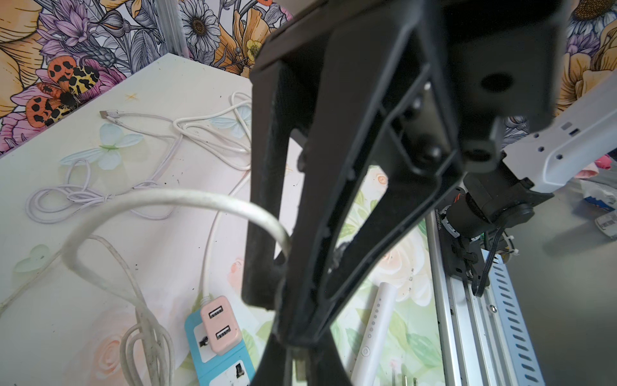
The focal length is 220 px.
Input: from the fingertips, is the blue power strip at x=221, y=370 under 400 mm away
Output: yes
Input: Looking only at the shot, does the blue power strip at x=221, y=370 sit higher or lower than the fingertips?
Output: lower
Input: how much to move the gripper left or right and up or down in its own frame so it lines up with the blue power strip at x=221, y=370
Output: left 81 mm; down 165 mm
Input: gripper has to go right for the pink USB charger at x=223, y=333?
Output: no
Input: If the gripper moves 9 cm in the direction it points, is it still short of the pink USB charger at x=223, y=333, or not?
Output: no
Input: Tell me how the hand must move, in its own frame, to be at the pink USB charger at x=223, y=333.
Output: left 72 mm; down 115 mm; forward 59 mm
